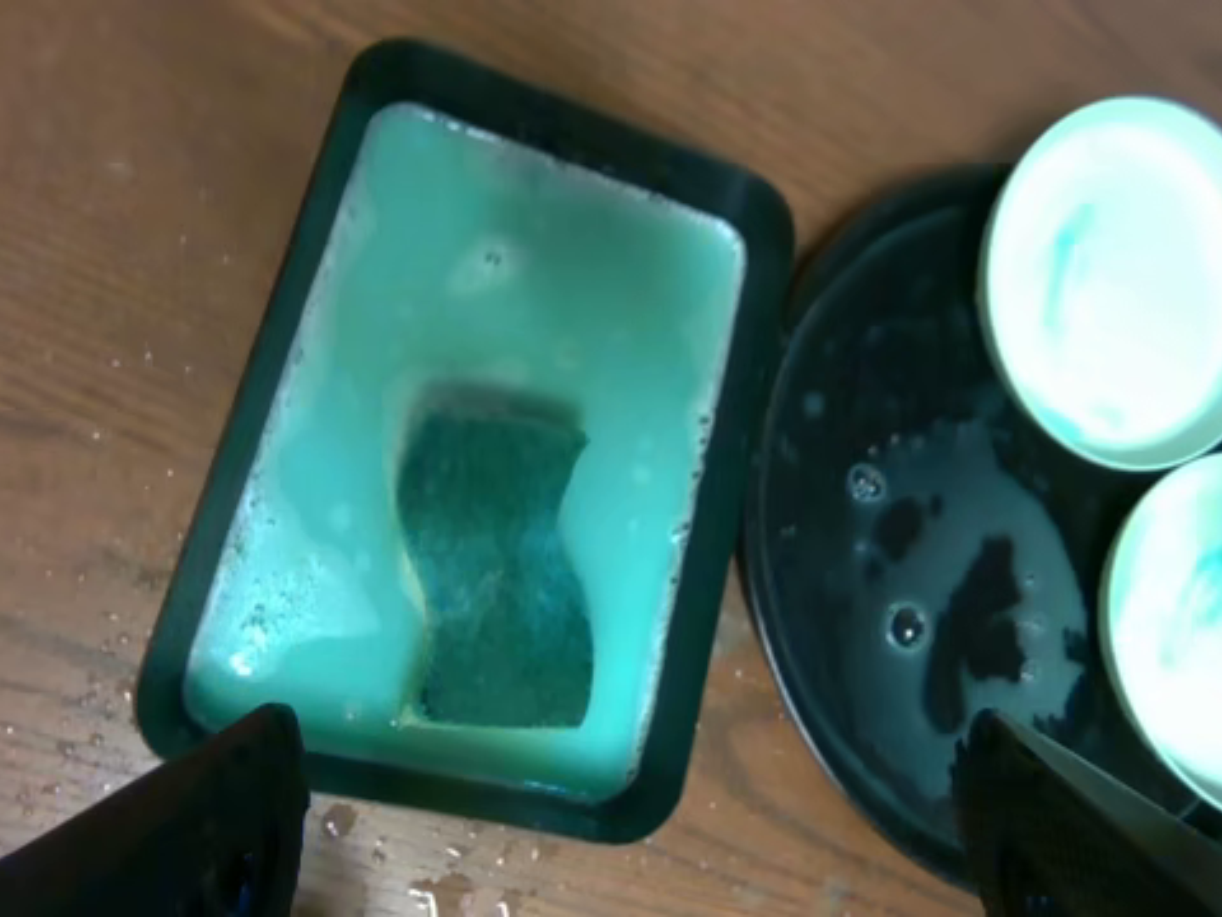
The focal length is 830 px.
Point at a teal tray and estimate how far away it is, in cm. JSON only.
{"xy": [551, 138], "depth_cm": 34.2}
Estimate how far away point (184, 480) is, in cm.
30.2
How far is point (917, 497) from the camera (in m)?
0.390
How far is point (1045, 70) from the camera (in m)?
0.457
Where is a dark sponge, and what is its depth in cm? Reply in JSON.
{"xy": [495, 566], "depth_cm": 30.8}
